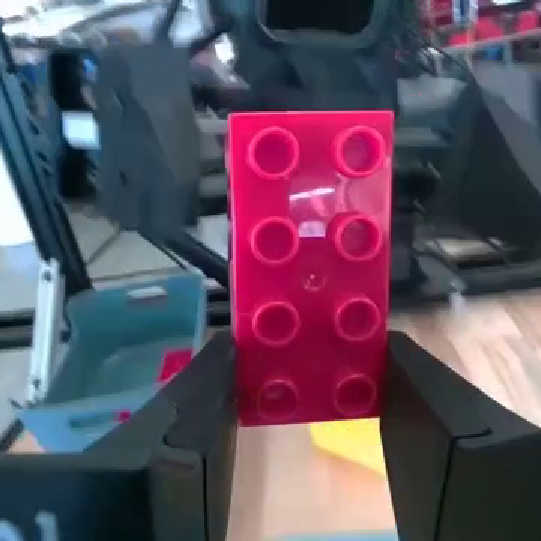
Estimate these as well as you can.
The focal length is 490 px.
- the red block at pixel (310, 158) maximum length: 2.4 in
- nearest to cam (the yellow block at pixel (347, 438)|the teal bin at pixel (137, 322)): the yellow block
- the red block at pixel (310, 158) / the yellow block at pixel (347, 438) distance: 11.2 in
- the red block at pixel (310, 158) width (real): 1.2 in
